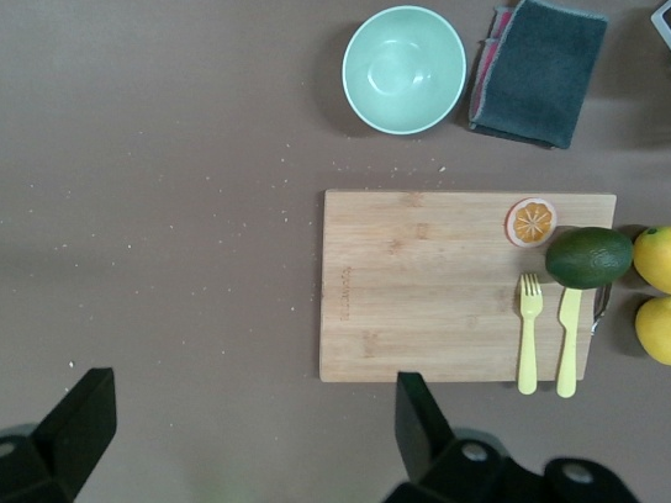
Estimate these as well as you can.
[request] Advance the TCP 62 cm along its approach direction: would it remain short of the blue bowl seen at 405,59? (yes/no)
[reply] No.
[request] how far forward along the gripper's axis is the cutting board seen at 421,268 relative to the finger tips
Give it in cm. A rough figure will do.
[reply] 38 cm.
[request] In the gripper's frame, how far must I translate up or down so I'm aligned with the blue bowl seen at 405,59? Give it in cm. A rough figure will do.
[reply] Up by 17 cm.
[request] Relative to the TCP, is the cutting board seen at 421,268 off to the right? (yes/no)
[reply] Yes.
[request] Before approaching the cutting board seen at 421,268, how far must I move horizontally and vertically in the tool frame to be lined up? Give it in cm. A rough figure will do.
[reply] Right by 16 cm; down by 5 cm.
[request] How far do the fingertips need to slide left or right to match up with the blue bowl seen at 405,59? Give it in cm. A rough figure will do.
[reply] Right by 13 cm.
